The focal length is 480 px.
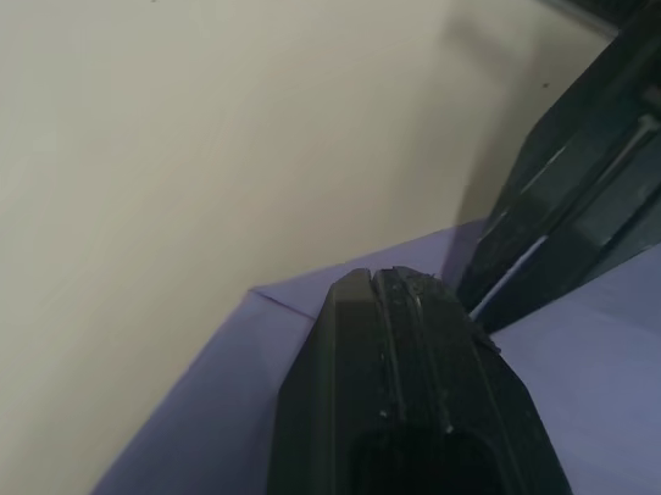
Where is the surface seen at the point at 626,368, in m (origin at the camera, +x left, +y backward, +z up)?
(-0.056, -0.089, -0.023)

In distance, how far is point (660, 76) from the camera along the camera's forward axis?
3.06 inches

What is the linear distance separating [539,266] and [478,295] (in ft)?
0.04

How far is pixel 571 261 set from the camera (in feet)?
0.25

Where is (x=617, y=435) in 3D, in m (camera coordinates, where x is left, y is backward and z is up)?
(-0.052, -0.084, -0.034)

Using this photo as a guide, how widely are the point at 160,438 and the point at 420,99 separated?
106 millimetres

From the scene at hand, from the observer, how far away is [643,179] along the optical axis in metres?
0.08

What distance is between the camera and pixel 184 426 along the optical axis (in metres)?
0.09

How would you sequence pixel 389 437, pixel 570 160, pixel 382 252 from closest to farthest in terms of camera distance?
pixel 389 437 < pixel 570 160 < pixel 382 252

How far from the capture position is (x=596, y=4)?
10.6 centimetres

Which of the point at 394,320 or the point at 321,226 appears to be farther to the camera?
the point at 321,226

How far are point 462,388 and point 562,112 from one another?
5.3 cm

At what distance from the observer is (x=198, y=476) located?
3.21 inches

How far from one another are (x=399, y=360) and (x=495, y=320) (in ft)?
0.11

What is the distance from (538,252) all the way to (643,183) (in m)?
0.02

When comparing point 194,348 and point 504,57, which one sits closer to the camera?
point 194,348

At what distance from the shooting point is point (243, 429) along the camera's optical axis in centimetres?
8.5

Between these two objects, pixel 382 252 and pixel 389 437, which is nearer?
pixel 389 437

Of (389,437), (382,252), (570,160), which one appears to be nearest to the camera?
(389,437)

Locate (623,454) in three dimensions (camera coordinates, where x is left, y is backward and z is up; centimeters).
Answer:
(-5.2, -8.3, -3.7)

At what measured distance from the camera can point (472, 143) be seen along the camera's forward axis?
124 millimetres

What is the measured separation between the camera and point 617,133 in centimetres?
7.7

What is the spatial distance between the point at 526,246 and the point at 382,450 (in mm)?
45
